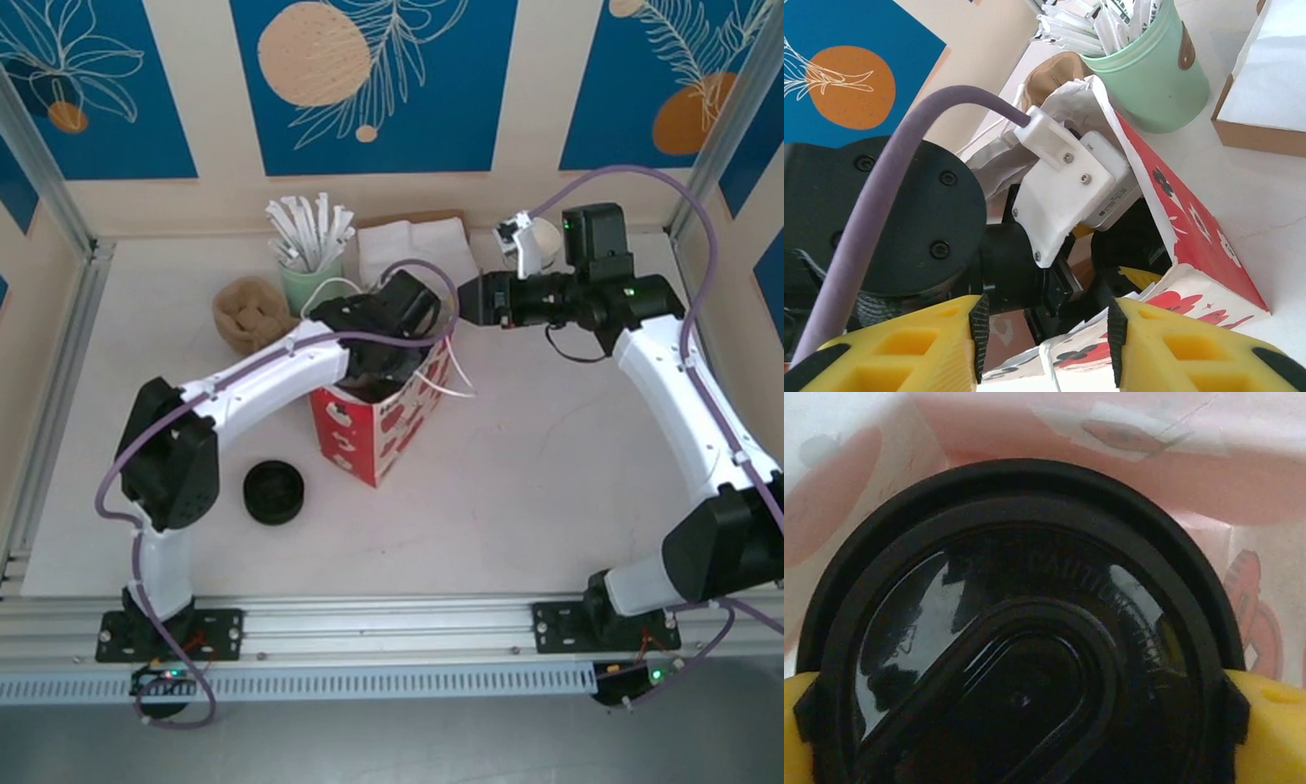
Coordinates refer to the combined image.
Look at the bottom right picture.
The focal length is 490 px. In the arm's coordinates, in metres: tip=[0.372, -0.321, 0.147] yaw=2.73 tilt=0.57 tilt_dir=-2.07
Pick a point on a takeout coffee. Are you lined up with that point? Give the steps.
Takeout coffee: pixel (1019, 679)
Spot straight below the gripper: (1021, 698)
Error right in the picture ~ -0.001 m
Error up in the picture ~ 0.006 m
Picture right, in the arm's axes = (cos(yaw), sin(yaw)) = (cos(2.73), sin(2.73)) = (-0.916, 0.400)
Picture up, in the arm's axes = (-sin(yaw), cos(yaw)) = (-0.400, -0.916)
Move = error right * picture right + error up * picture up = -0.001 * (-0.916, 0.400) + 0.006 * (-0.400, -0.916) = (-0.001, -0.006) m
New position = tip + move = (0.372, -0.321) + (-0.001, -0.006) = (0.371, -0.327) m
Distance to move = sqrt((-0.001)**2 + (-0.006)**2) = 0.006 m
Lined up (within 0.02 m)? 0.006 < 0.02, so yes
